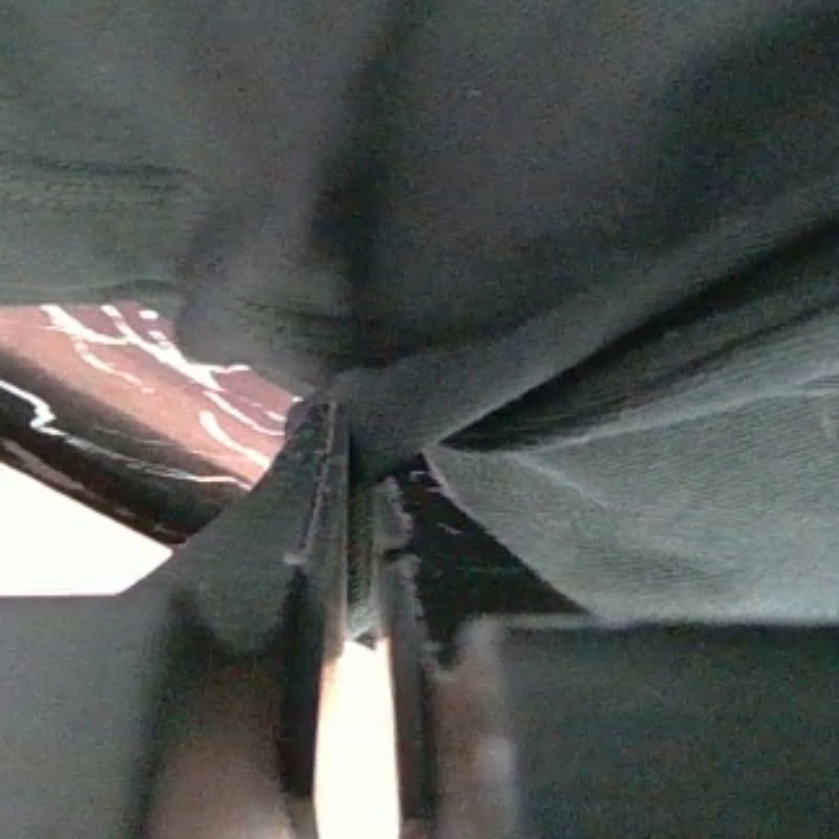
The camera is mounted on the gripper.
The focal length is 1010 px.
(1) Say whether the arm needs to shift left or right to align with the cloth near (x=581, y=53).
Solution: right
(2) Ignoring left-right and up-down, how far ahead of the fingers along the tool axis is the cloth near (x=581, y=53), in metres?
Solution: 0.017
